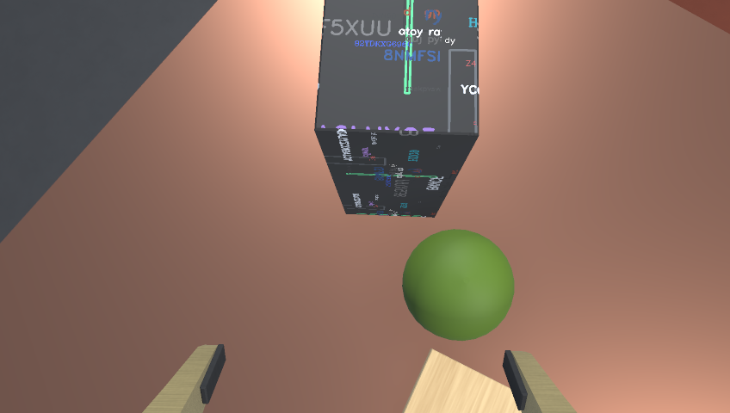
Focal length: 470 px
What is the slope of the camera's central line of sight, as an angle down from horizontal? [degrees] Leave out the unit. 77
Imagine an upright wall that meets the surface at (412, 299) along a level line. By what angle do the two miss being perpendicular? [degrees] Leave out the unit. 66
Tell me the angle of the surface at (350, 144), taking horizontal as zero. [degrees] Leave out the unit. 90
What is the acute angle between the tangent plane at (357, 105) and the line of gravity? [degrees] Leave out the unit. 90
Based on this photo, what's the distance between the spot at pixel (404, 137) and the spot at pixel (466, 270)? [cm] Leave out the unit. 10.3
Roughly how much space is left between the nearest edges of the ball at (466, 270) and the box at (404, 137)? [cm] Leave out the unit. 1.6
